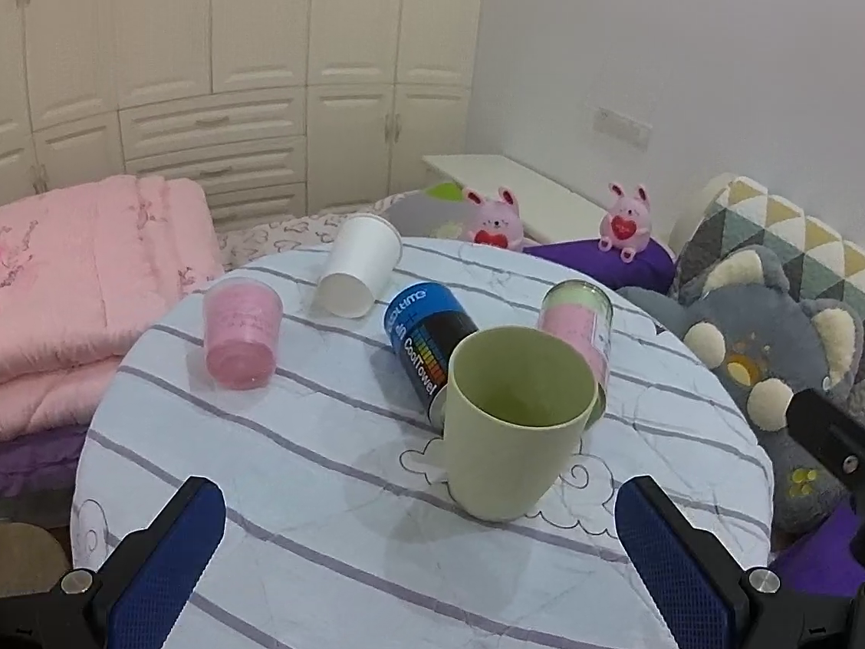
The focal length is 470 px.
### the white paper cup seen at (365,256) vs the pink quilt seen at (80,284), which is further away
the pink quilt

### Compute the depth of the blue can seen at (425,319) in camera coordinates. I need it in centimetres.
34.5 centimetres

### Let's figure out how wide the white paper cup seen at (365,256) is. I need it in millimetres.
60 millimetres

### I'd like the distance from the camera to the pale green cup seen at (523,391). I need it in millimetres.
280 millimetres

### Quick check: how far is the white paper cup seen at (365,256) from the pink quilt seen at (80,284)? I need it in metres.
0.687 metres

